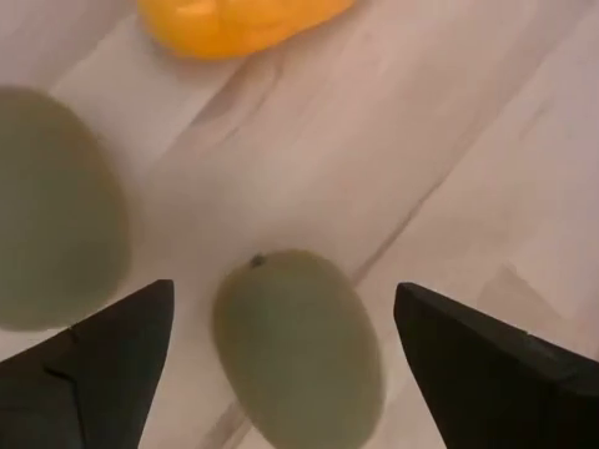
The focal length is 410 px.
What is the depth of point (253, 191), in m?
0.157
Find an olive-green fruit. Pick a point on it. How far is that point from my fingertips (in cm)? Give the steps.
Where the fingertips would meet: pixel (293, 296), depth ≈ 10.9 cm
Olive-green fruit: pixel (23, 197), depth ≈ 10.8 cm
Forward = object depth − fingertip depth = 10.8 − 10.9 = -0.1 cm
Right of the fingertips ≈ -7.2 cm
Down from the fingertips ≈ -2.6 cm
Total distance = √(forward² + right² + down²) = √((-0.1)² + (-7.2)² + (-2.6)²) = 7.7 cm
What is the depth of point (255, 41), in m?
0.130
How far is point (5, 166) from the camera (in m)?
0.107
